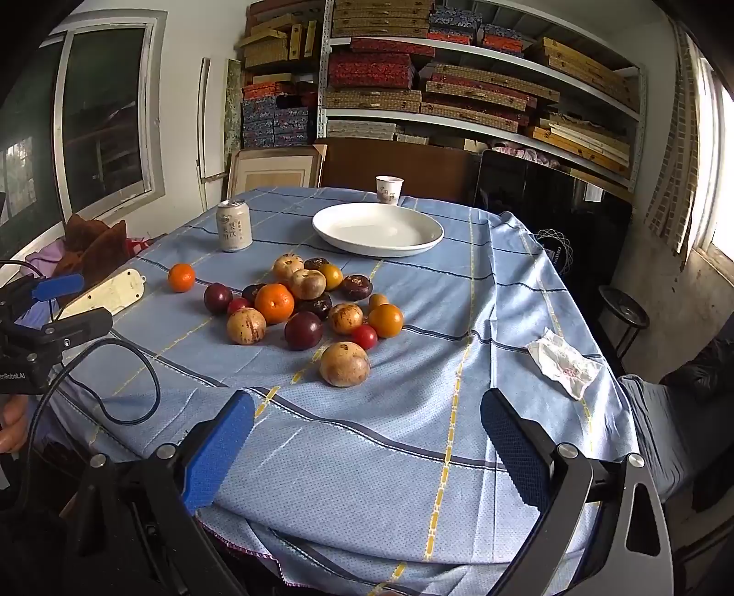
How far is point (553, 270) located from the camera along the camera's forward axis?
0.475m

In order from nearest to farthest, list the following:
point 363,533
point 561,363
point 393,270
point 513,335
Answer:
point 363,533 < point 561,363 < point 513,335 < point 393,270

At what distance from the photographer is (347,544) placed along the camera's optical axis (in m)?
0.136

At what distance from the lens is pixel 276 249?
492 millimetres

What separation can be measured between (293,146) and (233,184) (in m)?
0.465

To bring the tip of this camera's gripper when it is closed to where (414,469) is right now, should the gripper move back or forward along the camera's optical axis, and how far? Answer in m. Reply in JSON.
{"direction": "forward", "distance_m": 0.062}

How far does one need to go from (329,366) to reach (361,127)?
1.565 meters

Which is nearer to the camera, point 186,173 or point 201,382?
point 201,382

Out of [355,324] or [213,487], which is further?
[355,324]

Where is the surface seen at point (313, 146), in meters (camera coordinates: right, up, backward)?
(-0.316, 0.949, -1.394)

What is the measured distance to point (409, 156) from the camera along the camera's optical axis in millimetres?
1346

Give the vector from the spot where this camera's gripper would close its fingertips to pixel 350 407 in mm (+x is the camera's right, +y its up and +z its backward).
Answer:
(-17, -47, -108)

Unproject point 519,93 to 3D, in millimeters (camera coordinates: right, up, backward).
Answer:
(804, 1172, -1002)

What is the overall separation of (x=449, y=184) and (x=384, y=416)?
1444 mm

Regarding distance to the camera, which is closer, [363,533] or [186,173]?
[363,533]

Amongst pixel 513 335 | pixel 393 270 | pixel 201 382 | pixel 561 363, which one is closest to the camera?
pixel 201 382

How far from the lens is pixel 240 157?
148.2cm

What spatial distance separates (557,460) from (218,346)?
1.019 ft

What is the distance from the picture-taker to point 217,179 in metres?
1.516

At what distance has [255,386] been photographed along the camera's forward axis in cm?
23.3

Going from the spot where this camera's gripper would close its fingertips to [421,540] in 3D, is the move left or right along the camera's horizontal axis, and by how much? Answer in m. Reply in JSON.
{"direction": "right", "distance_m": 0.034}

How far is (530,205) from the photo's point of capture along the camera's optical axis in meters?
1.215

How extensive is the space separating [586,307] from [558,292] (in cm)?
134.2

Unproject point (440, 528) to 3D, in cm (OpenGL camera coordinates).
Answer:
(5.0, -15.0, -15.0)

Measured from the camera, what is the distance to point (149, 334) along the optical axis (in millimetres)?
278

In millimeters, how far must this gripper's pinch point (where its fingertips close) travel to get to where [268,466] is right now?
111

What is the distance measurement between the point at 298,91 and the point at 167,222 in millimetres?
1283
